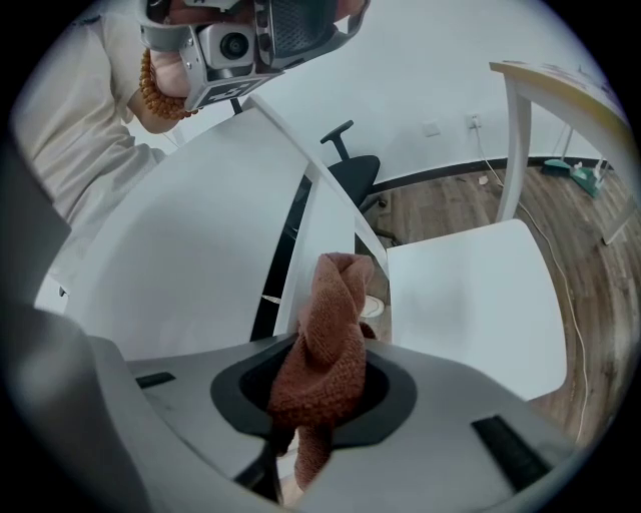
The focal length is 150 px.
- Point to a rust-brown cloth, then give the depth in inches.
- [326, 331], 3.2 inches
- Determine whether the spot at [405, 243] is positioned at a distance of less than 80 inches from the camera.
- Yes
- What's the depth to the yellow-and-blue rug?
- I can't answer that: there isn't a yellow-and-blue rug in the photo.
